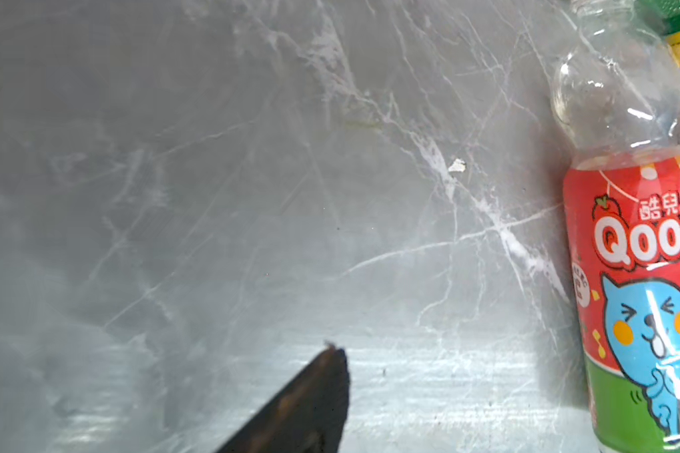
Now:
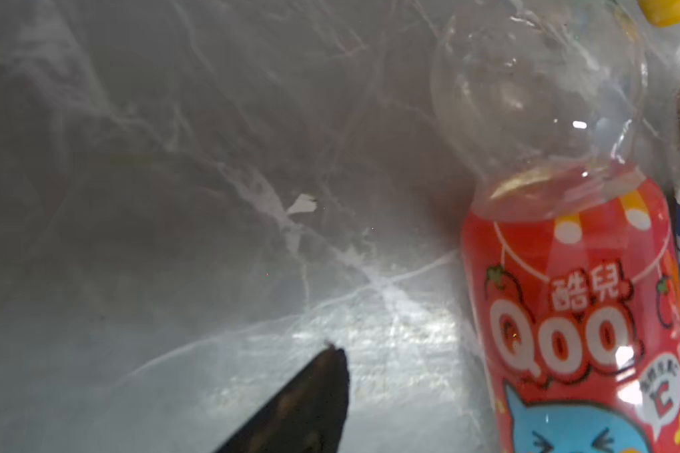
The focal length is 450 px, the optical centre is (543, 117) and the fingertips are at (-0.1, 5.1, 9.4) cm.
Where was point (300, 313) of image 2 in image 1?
[451, 241]
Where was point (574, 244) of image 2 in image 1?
[653, 180]
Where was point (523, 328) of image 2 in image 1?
[620, 233]
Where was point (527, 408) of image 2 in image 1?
[618, 288]
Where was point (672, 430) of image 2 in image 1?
out of view
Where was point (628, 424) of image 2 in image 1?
out of view
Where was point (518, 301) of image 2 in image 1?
[617, 216]
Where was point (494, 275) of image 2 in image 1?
[601, 201]
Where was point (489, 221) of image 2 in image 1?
[594, 170]
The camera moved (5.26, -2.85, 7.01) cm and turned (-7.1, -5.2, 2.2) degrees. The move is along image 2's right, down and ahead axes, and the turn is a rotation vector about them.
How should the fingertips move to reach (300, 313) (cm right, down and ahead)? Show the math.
Same point in image 1: (451, 241)
Lens distortion: small
Without the rotation = (451, 241) rotated by (7.1, 5.2, -2.2) degrees = (498, 184)
Shift in x = 498 - 300 = 198 px
Pixels from centre = 498 - 543 = -45 px
Depth = (focal length * move right - pixels from centre * move ahead) / shift = (450 * 5.26 - (-45) * 7.01) / 198 = (2367 - (-315.45)) / 198 = 2682.45 / 198 = 13.5 cm
Right of the camera ~ -7.3 cm
Down from the camera ~ 5.5 cm
Offset = (right, down, depth) - fingertips = (-7.3, 5.5, 13.5) - (-0.1, 5.1, 9.4) = (-7.2, 0.4, 4.1) cm
Between the fingers? no
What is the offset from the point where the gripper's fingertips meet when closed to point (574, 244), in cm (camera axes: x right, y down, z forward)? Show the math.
Same point in image 1: (653, 180)
Lens distortion: small
Without the rotation = (653, 180) rotated by (7.1, 5.2, -2.2) degrees = (698, 120)
Shift in x = 698 - 574 = 124 px
Pixels from centre = 698 - 543 = 155 px
Depth = (focal length * move right - pixels from centre * move ahead) / shift = (450 * 5.26 - 155 * 7.01) / 124 = (2367 - 1086.55) / 124 = 1280.45 / 124 = 10.3 cm
Right of the camera ~ 0.7 cm
Down from the camera ~ 2.7 cm
Offset = (right, down, depth) - fingertips = (0.7, 2.7, 10.3) - (-0.1, 5.1, 9.4) = (0.8, -2.4, 0.9) cm
Between the fingers? no
